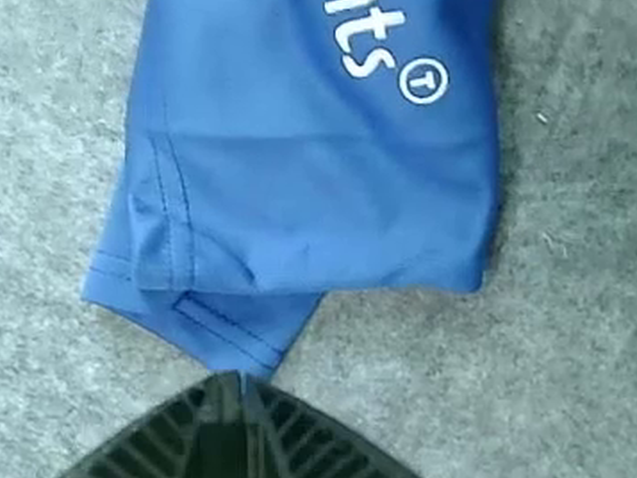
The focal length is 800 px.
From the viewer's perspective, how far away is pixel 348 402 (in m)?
0.260

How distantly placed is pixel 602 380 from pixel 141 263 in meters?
0.143

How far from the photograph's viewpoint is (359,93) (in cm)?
22.2

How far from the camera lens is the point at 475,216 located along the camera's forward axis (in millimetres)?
232

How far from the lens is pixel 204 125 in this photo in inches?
9.23

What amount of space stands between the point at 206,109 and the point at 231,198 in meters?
0.027

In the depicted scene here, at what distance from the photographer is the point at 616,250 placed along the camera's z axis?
0.244m

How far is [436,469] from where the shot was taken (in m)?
0.257

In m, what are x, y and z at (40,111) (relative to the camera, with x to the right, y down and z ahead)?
(-0.093, -0.043, 0.269)

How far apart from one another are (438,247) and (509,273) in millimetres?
29

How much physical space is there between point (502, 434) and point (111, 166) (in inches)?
6.01

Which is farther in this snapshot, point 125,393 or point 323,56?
point 125,393

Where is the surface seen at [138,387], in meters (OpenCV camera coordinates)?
(-0.061, 0.051, 0.271)

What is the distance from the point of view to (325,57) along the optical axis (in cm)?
22.0

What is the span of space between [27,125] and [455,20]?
14.7cm

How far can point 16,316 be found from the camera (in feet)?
0.904

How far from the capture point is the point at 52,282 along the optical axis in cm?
27.3

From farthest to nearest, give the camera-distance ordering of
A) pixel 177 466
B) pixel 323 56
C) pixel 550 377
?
1. pixel 550 377
2. pixel 323 56
3. pixel 177 466

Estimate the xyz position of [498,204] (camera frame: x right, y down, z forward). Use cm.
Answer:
(5.1, -1.0, 23.3)

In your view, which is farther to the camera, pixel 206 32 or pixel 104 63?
pixel 104 63

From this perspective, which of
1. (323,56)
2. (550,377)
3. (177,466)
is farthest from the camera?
(550,377)

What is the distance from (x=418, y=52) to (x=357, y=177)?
0.041 m

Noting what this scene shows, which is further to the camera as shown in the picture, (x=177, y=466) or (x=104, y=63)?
(x=104, y=63)
